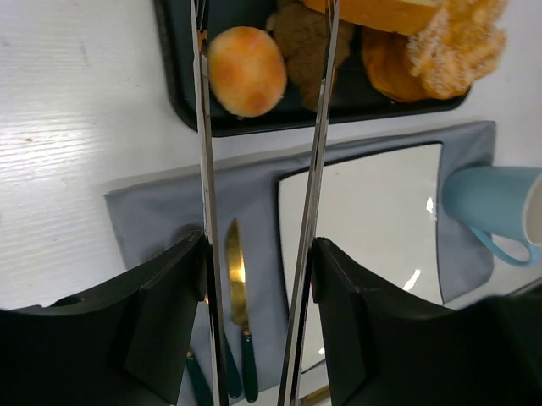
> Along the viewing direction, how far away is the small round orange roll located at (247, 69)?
24.9 centimeters
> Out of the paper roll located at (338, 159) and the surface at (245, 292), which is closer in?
not in this picture
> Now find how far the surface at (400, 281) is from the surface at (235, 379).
22.0 centimeters
